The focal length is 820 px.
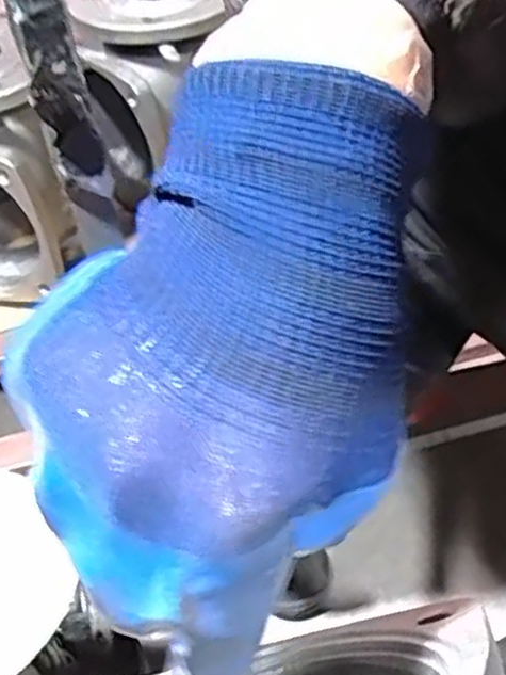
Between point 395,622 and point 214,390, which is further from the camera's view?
point 395,622

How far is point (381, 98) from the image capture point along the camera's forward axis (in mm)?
192

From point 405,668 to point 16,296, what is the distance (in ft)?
2.180

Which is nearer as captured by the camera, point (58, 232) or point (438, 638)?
point (438, 638)

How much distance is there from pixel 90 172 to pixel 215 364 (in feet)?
0.230

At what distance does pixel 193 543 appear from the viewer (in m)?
0.173

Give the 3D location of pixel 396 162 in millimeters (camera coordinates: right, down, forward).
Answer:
(33, -39, 195)

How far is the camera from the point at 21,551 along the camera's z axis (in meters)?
0.434

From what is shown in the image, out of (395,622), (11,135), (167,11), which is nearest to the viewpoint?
(395,622)

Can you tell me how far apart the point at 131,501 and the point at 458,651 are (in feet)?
0.301

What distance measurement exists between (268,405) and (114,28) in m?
0.702

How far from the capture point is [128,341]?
0.619ft

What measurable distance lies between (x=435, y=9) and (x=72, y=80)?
0.302 feet

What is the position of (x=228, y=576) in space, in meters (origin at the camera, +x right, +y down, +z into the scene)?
(-0.006, 0.054, 0.178)

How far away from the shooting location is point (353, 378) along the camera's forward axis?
0.184 m

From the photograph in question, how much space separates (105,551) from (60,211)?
2.191ft

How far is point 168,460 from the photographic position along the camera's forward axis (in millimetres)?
174

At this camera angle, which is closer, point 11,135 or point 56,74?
point 56,74

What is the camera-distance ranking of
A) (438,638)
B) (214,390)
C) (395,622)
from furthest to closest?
(395,622), (438,638), (214,390)

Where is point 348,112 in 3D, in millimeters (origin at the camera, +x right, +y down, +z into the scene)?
(22, -49, 190)

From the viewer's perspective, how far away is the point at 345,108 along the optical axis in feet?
0.623

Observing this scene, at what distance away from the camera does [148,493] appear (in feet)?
0.574

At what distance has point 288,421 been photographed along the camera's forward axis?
17.7cm
